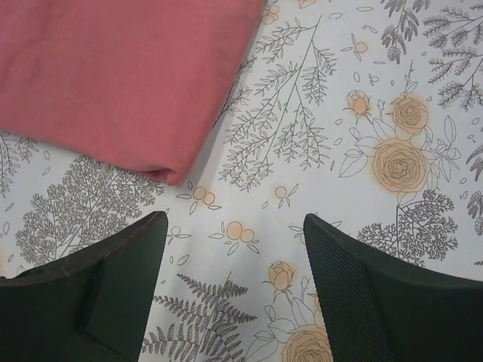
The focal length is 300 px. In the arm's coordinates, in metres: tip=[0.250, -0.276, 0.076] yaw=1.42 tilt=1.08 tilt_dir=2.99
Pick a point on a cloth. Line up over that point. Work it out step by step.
Cloth: pixel (119, 82)
Going straight down, the gripper lands at: (234, 226)
Error right in the image ≈ -0.083 m
Error up in the image ≈ 0.100 m
Image right, in the arm's axes = (cos(yaw), sin(yaw)) = (cos(1.42), sin(1.42)) = (0.150, 0.989)
Image up, in the arm's axes = (-sin(yaw), cos(yaw)) = (-0.989, 0.150)
Move = error right * image right + error up * image up = -0.083 * (0.150, 0.989) + 0.100 * (-0.989, 0.150) = (-0.111, -0.067) m
Goal = tip + move = (0.250, -0.276) + (-0.111, -0.067) = (0.139, -0.343) m
Length of the move = sqrt((-0.111)^2 + (-0.067)^2) = 0.130 m
Lined up already (within 0.02 m)? 0.130 >= 0.02, so no
